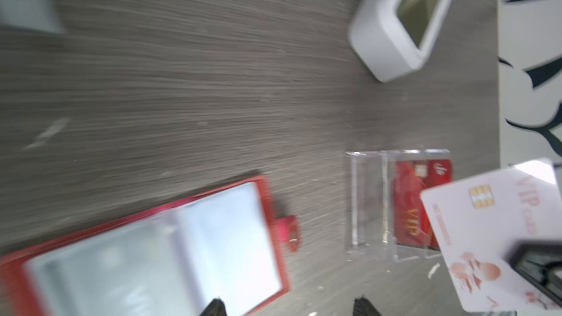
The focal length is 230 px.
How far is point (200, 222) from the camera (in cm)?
16.3
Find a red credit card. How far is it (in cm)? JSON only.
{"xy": [411, 204], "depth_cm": 23.3}
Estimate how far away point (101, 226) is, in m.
0.136
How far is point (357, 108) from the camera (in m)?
0.248
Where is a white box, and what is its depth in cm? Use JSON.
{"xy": [390, 36], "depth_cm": 20.9}
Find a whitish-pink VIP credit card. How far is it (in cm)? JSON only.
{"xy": [496, 235], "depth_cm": 12.2}
